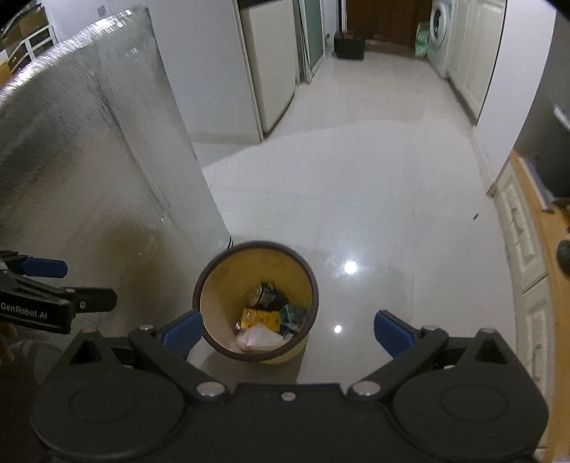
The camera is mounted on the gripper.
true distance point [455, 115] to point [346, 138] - 0.816 m
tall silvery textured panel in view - Yes
